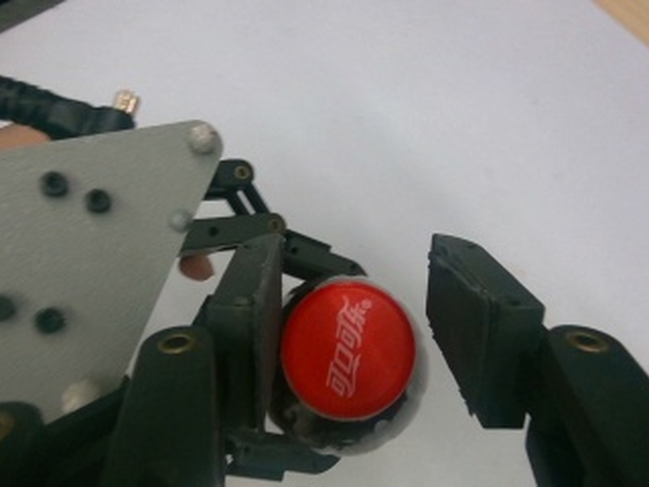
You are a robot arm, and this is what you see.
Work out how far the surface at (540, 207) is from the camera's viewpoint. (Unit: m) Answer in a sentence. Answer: Seen from the camera, the surface at (540, 207) lies at a depth of 0.315 m.
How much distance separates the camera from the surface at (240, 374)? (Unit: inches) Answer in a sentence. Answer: Along the camera's viewing axis, the surface at (240, 374) is 2.9 in out.
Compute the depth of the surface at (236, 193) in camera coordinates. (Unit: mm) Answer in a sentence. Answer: The range from the camera to the surface at (236, 193) is 161 mm.
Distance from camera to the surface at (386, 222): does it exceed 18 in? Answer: No
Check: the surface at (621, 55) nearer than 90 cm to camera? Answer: Yes
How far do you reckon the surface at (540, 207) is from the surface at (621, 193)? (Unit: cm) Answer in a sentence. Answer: The direct distance between the surface at (540, 207) and the surface at (621, 193) works out to 6.1 cm.
